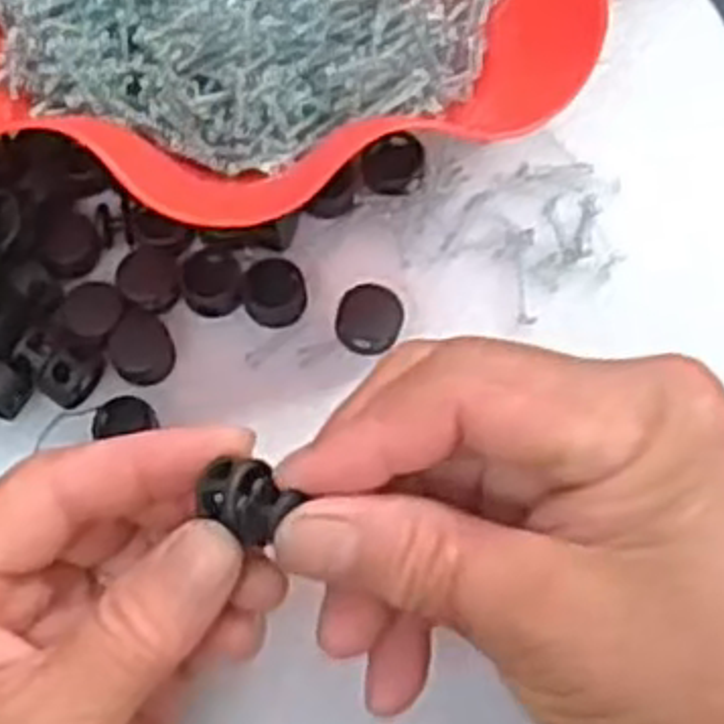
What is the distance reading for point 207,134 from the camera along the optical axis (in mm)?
340

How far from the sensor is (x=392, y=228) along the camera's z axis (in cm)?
35.5

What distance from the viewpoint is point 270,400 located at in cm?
34.0

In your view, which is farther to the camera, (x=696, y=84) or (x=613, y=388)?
(x=696, y=84)

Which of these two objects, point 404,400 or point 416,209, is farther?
point 416,209

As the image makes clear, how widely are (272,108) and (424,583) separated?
15.1 cm

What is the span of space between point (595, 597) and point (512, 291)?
0.12 metres

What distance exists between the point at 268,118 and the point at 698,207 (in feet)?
0.39

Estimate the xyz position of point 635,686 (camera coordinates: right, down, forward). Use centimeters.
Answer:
(4.8, 5.7, 23.8)

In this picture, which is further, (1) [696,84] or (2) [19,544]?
(1) [696,84]

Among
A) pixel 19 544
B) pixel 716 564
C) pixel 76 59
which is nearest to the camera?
pixel 716 564

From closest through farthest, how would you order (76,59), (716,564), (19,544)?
(716,564) → (19,544) → (76,59)

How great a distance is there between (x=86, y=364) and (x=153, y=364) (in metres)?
0.02

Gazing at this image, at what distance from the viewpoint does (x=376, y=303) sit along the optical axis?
0.34m

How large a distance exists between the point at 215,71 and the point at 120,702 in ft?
0.57

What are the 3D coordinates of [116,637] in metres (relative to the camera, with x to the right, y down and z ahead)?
(-0.048, 0.054, 0.251)

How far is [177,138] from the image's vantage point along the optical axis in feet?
1.11

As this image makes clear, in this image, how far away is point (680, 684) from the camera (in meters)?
0.24

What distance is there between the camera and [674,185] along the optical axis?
357 millimetres

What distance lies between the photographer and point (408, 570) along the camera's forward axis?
0.815ft

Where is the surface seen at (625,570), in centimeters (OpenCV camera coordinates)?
(4.6, 3.7, 23.8)

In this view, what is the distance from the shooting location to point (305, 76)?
35.0 cm
